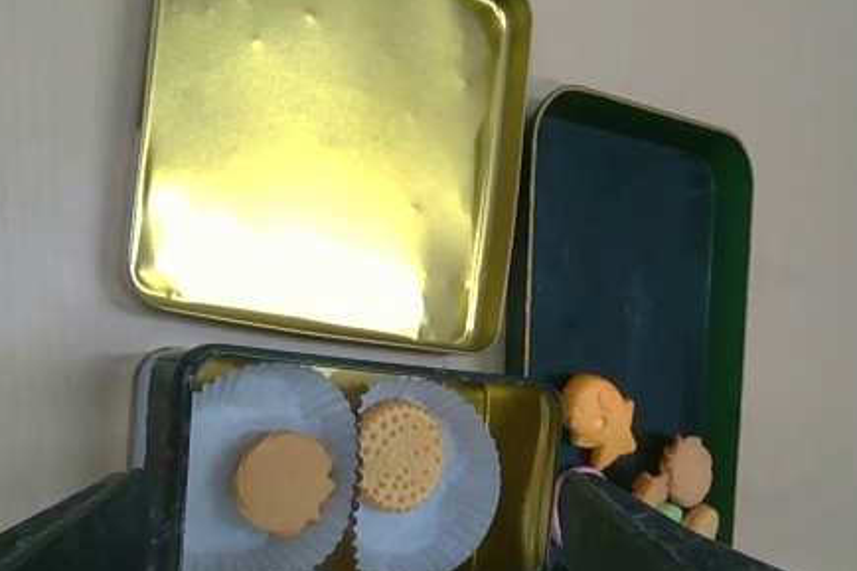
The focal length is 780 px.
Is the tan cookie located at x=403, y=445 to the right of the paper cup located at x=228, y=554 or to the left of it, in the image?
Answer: right
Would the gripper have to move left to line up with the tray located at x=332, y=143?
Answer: yes
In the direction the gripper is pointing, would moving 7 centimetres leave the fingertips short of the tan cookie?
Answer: yes
